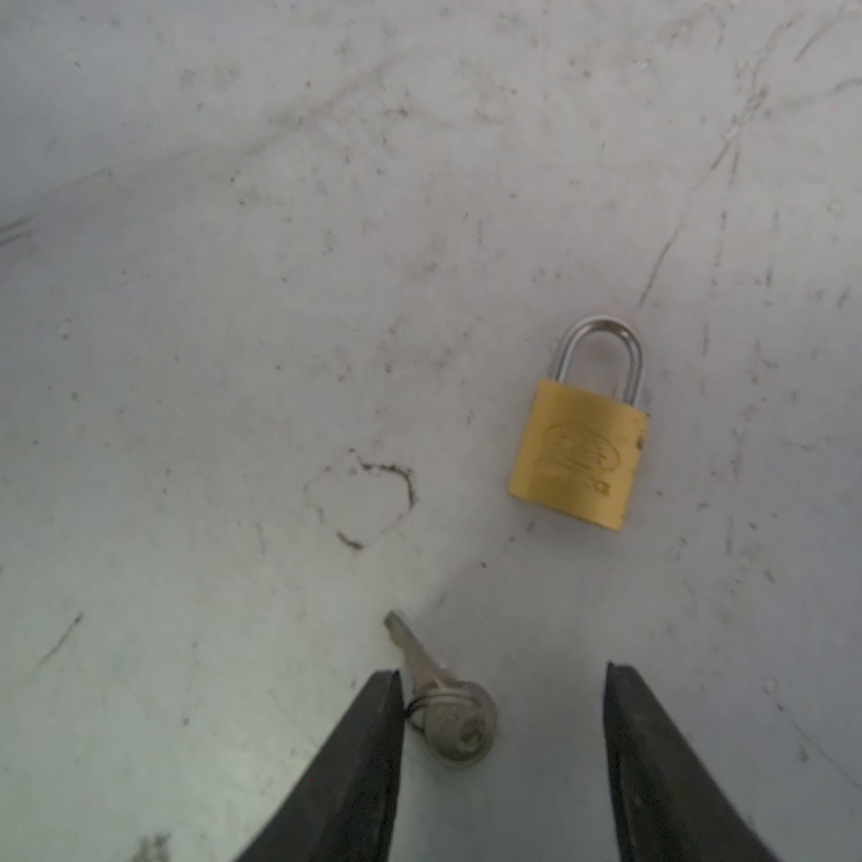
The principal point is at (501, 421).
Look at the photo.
Query: Could you work out the 3D offset from the gripper's fingertips to the key? Three numbers please, in cm, along the camera axes: x forward, y left, z up.
Result: (0.8, 0.8, -0.8)
Query: Determine where the brass padlock lies with respect to the gripper's fingertips, reporting x, y, z in cm with camera axes x forward, y left, z up.
Result: (0.5, -1.9, 4.7)
